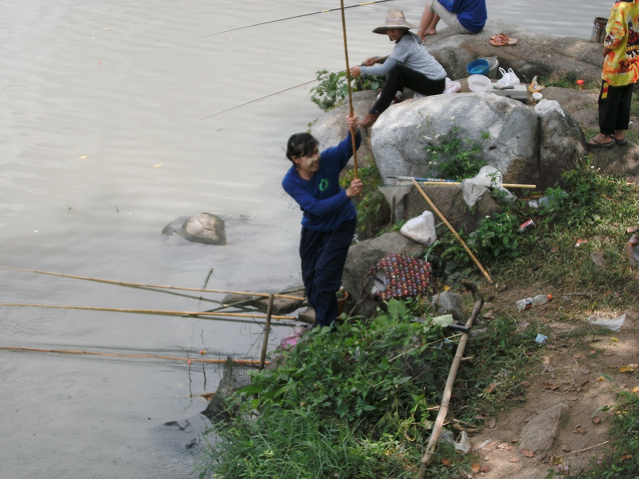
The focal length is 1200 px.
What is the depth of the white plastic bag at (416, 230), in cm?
973.4
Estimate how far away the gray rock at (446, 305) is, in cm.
808.6
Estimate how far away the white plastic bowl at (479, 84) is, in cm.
1250.4
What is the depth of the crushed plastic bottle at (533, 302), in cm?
824.2
